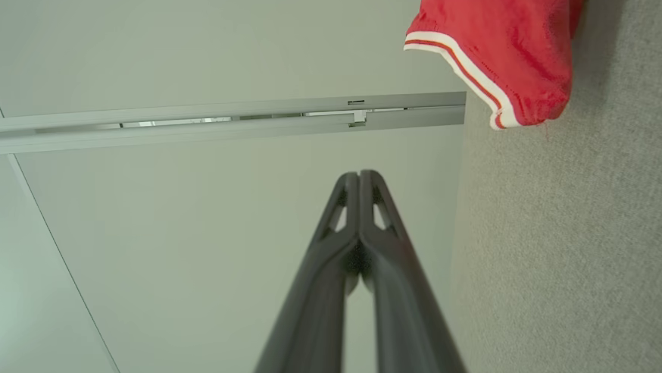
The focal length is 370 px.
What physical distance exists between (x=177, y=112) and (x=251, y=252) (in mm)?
251

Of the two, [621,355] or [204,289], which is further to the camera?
[204,289]

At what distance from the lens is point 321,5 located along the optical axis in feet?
1.52

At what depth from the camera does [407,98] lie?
56.0cm

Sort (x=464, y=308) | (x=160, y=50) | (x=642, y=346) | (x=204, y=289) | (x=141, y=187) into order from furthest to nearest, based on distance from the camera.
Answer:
(x=204, y=289) → (x=141, y=187) → (x=160, y=50) → (x=464, y=308) → (x=642, y=346)

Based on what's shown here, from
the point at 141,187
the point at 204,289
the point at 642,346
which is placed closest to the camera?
the point at 642,346

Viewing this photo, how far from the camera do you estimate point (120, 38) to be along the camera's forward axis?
469 mm

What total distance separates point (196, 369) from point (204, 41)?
0.63 metres

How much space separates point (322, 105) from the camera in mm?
518

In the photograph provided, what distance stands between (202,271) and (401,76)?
0.45 metres

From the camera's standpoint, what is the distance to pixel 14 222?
646mm

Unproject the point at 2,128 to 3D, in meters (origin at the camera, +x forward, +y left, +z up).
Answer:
(0.535, 0.473, 0.083)

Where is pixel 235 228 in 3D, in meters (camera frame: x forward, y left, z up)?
(0.604, 0.150, -0.065)

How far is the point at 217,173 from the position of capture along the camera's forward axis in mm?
556

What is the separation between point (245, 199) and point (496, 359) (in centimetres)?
39.7

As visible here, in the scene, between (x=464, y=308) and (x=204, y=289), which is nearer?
(x=464, y=308)

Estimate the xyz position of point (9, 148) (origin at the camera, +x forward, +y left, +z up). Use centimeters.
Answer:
(55.1, 47.4, 5.5)

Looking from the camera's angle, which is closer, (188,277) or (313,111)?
(313,111)

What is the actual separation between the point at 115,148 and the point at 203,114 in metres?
0.14

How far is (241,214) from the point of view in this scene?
59.1cm

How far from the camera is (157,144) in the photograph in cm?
53.3

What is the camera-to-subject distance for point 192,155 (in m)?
0.54

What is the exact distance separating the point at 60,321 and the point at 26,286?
103 millimetres
